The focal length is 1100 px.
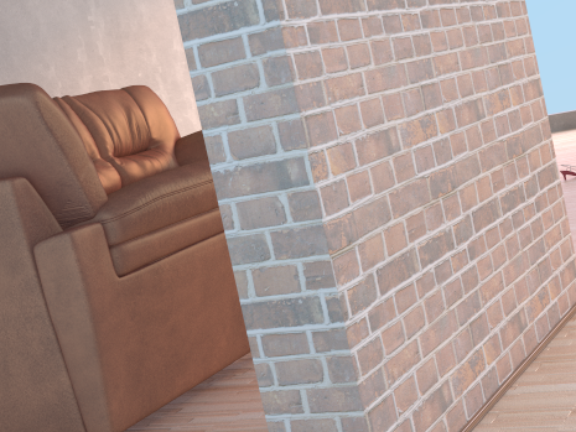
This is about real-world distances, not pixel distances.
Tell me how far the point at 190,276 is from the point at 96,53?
14.7 feet

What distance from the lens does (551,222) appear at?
2.97m

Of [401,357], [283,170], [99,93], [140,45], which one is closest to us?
[283,170]

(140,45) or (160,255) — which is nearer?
(160,255)

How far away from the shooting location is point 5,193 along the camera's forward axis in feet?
8.52

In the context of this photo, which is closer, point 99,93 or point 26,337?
point 26,337

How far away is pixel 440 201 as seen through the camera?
2.32 m

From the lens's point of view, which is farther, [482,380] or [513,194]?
[513,194]

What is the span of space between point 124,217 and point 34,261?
0.23 meters

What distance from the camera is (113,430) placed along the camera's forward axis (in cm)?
267

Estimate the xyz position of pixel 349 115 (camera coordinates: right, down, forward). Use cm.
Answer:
(11, -18, 201)

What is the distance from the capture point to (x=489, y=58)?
2.71 m

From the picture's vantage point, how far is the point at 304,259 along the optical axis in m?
1.90

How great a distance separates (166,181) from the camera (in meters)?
2.86

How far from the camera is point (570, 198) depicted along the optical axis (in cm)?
505

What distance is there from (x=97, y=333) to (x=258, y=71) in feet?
3.22

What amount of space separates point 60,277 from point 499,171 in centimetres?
108

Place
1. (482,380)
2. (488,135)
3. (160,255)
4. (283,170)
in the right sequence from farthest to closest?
(160,255), (488,135), (482,380), (283,170)

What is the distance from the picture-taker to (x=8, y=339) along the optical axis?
8.90 ft

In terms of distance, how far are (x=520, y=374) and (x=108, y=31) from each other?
5.24m

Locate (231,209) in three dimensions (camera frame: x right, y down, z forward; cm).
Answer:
(-10, -1, 195)

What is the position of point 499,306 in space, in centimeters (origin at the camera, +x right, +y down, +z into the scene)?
(49, 21, 254)

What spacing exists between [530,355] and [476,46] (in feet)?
2.51
